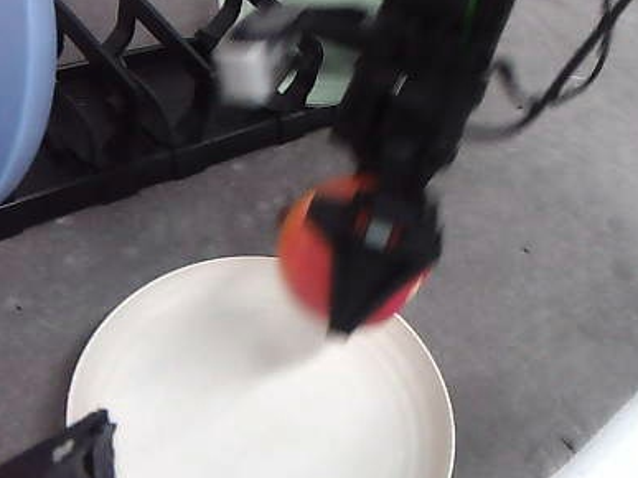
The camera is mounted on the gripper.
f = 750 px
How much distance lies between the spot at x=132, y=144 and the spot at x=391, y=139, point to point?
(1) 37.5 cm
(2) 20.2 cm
(2) 20.2 cm

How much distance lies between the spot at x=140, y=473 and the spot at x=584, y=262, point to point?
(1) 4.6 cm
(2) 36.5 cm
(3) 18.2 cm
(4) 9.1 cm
(2) 36.5 cm

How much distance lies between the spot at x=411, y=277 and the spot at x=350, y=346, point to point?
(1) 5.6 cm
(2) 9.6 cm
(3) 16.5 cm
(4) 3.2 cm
(2) 9.6 cm

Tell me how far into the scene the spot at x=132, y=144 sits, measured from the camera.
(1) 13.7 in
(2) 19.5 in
(2) 19.5 in

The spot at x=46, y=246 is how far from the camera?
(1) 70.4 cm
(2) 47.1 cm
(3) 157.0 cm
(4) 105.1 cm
(2) 47.1 cm

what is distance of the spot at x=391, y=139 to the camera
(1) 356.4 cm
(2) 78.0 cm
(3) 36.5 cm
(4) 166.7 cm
(3) 36.5 cm

